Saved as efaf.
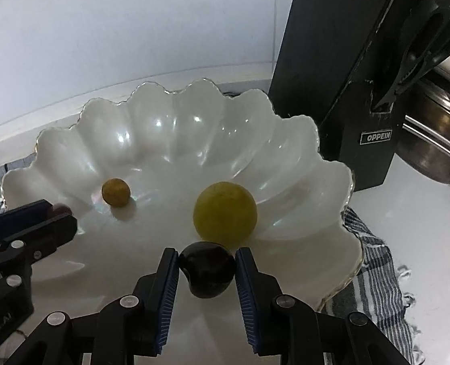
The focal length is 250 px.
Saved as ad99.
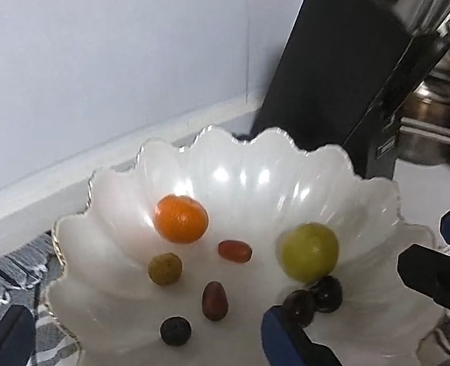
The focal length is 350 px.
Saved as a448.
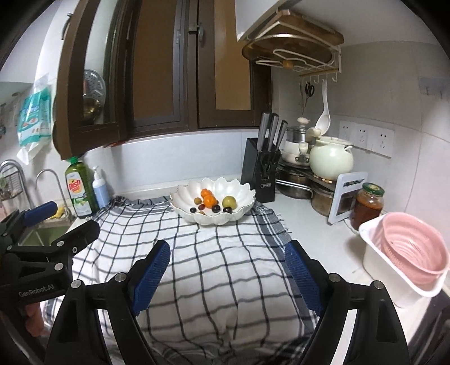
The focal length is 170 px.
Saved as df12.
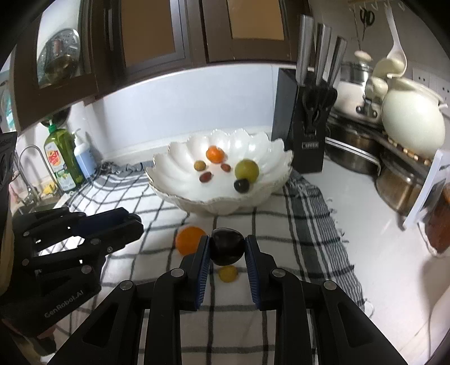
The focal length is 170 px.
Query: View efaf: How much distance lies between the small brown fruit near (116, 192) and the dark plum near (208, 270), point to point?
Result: About 13.6 cm.
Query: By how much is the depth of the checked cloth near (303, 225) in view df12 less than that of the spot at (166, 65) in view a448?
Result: 37.1 cm.
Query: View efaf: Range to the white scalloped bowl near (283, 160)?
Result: About 21.2 cm.
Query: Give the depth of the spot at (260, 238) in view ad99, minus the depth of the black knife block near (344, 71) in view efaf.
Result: 16.6 cm.
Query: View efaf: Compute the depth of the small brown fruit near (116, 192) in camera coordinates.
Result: About 20.9 cm.
